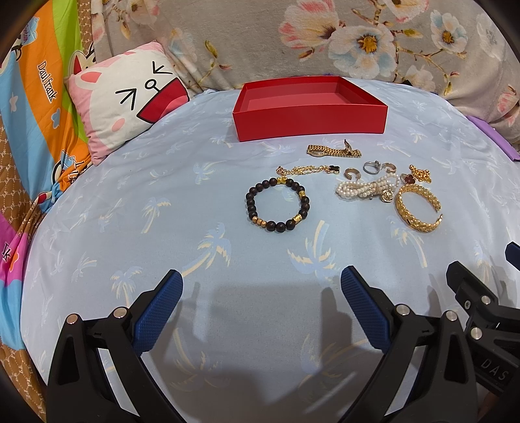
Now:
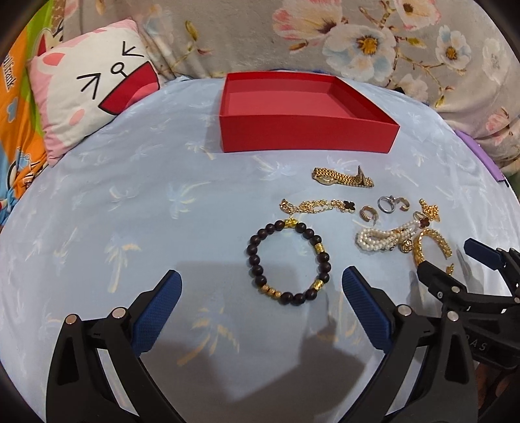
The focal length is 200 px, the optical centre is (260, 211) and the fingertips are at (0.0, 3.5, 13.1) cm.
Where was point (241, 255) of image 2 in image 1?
[242, 201]
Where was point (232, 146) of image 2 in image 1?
[246, 136]
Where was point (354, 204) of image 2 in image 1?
[339, 167]
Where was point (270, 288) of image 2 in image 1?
[259, 218]
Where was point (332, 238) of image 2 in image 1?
[315, 189]
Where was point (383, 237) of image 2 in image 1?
[360, 186]
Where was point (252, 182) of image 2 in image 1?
[258, 158]
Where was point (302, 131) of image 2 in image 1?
[299, 120]
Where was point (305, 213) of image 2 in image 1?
[296, 174]
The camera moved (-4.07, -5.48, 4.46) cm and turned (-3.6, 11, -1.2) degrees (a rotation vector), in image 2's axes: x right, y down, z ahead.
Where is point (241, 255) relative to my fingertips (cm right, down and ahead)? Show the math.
In image 1: (242, 201)
Lens distortion: small
Corrected for the turn = (242, 201) rotated by (3.6, -11, 1.2) degrees = (202, 187)
Disparity in y = 187 − 255 = -68 px
Pixels from centre = 187 − 211 = -24 px
Depth = (focal length × move down − pixels from centre × move ahead) / disparity = (200 × (-5.48) − (-24) × 4.46) / (-68) = (-1096 − (-107.04)) / (-68) = -988.96 / (-68) = 14.5 cm
Right of the camera = (x − centre x) × depth / focal length = (241 − 260) × 14.5 / 200 = -1.4 cm
Down from the camera = (y − centre y) × depth / focal length = (255 − 211) × 14.5 / 200 = 3.2 cm
From the fingertips = (right, down, depth) − fingertips = (-1.4, 3.2, 14.5) − (0.0, 3.5, 13.1) = (-1.4, -0.3, 1.4) cm
Between the fingers? no
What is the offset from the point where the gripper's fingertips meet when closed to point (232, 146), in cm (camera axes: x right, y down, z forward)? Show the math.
In image 1: (246, 136)
Lens distortion: too large to triangulate
Depth by eye ≈ 22.4 cm
Right of the camera ≈ -3.2 cm
Down from the camera ≈ -7.6 cm
From the fingertips = (right, down, depth) − fingertips = (-3.2, -7.6, 22.4) − (0.0, 3.5, 13.1) = (-3.2, -11.1, 9.3) cm
Between the fingers? no
